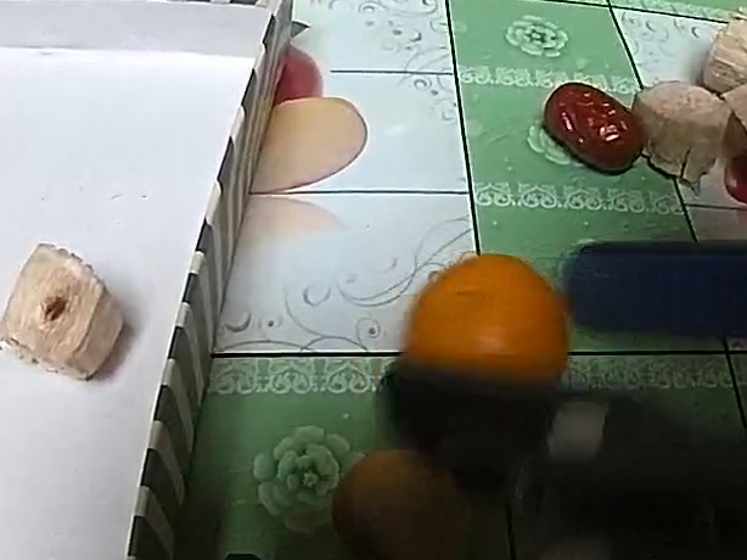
When a scanner sweeps this picture from top to bottom, does it reach the dull brown fruit located at 399,509 earlier than the orange located at 492,318?
no

Is it wrong to say that the date located at 593,127 sits left of the pale chunk located at 60,314 from the camera's point of view?
yes

After rotating the frame by 180°, which direction from the pale chunk located at 60,314, right or left, would you look to find the orange located at 492,318?
left

If the image is read out row by row starting from the top, is the dull brown fruit located at 399,509 reached after the orange located at 492,318?
yes

In the camera image, which one lacks the other on its left side: the date located at 593,127 or the dull brown fruit located at 399,509?
the dull brown fruit

